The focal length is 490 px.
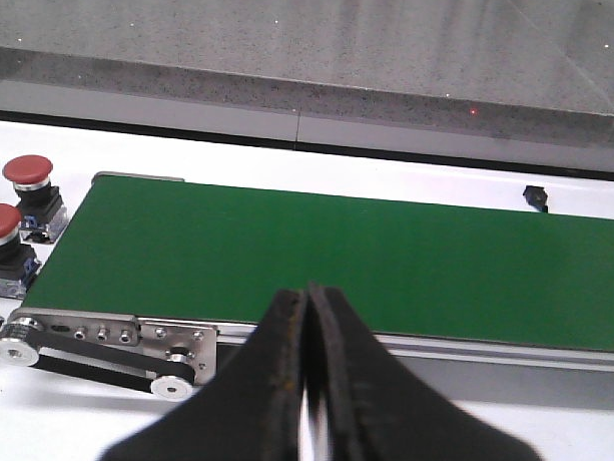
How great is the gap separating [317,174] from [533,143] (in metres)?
0.276

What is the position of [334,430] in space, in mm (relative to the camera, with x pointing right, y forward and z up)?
(4, 70, -28)

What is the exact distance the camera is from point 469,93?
576 mm

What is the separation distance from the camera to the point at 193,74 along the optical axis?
554 mm

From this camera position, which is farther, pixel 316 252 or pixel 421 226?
pixel 421 226

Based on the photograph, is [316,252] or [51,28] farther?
[51,28]

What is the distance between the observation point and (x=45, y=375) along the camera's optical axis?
0.363m

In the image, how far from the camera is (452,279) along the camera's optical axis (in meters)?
0.380

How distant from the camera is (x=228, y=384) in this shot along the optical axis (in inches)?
2.94

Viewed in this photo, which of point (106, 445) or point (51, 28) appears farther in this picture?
point (51, 28)

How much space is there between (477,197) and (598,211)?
0.469ft

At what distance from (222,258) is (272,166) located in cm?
23.9

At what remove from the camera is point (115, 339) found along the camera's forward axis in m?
0.329

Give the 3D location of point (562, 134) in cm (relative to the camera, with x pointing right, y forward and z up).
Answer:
(30.6, 59.1, 11.5)

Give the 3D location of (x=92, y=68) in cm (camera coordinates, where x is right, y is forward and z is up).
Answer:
(-24.5, 55.5, 18.5)

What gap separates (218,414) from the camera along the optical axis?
0.066 meters

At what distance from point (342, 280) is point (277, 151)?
28.9 cm

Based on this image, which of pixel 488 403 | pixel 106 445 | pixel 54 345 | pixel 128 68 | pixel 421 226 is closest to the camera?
pixel 54 345

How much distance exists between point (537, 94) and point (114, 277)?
1.713 feet

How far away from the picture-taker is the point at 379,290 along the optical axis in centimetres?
36.5

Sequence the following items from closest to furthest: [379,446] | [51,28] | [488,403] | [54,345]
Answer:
[379,446] < [54,345] < [488,403] < [51,28]

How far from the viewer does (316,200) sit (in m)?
0.436

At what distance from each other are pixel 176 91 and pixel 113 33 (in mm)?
122
